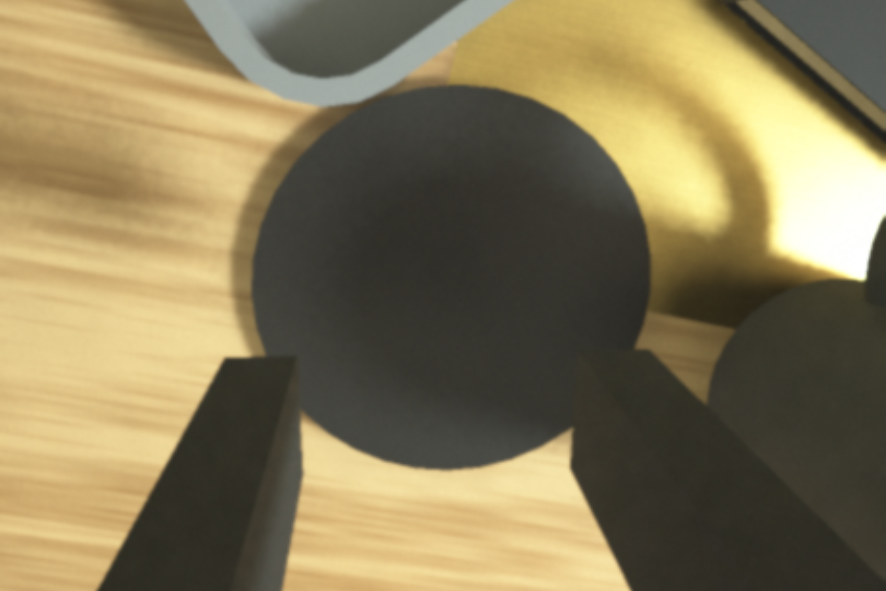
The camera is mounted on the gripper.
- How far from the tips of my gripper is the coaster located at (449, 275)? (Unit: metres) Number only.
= 0.061
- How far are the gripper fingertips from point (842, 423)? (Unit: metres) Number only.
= 0.089
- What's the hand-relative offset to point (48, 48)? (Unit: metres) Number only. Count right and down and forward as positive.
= -0.088, -0.063, 0.064
